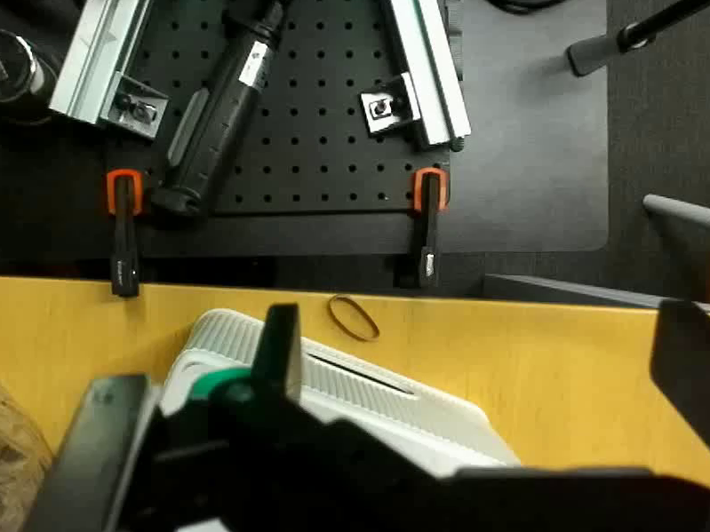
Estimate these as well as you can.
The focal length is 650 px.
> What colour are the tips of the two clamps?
The clamp tips are orange.
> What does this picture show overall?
It shows a view from above of a yellowish wooden surface beside a dark work area, with part of a black gripper in the foreground.
> Depth to point column 110, row 186, please.
Approximately 584mm.
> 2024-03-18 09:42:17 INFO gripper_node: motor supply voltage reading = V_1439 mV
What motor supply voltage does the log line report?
V_1439 mV
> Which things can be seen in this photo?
There are two clamps, metal rails, a black perforated board, a black handheld tool, a thin loop-shaped band, a white ridged object and a wooden surface.
